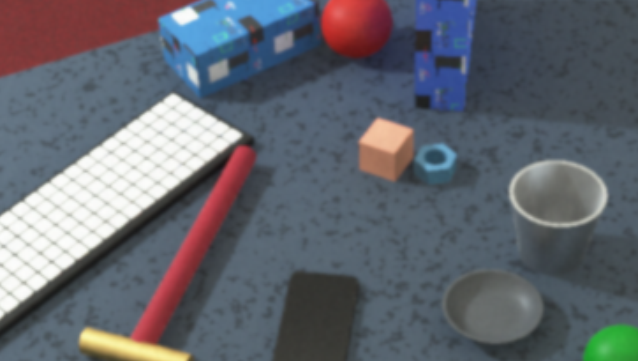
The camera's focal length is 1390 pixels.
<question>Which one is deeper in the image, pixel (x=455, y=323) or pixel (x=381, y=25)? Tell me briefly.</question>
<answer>Probably pixel (x=381, y=25).</answer>
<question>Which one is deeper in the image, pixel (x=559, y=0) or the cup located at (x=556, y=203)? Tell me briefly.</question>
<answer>Probably pixel (x=559, y=0).</answer>
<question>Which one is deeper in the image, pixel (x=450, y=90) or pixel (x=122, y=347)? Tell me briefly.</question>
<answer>Probably pixel (x=450, y=90).</answer>
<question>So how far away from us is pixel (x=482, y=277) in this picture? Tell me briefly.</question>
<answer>Depth: 1.38 m.</answer>
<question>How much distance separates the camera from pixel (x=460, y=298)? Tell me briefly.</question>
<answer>Close to 1.37 m.</answer>
